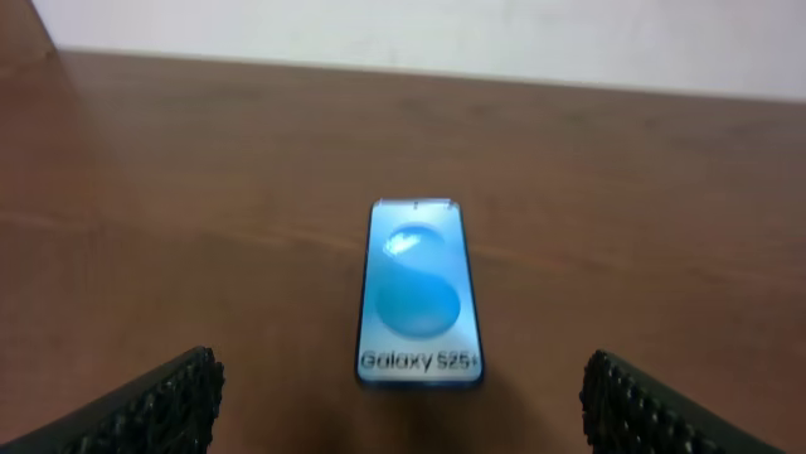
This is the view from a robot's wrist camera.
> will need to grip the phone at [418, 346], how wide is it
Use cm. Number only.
7.2
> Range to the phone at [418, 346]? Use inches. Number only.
9.5
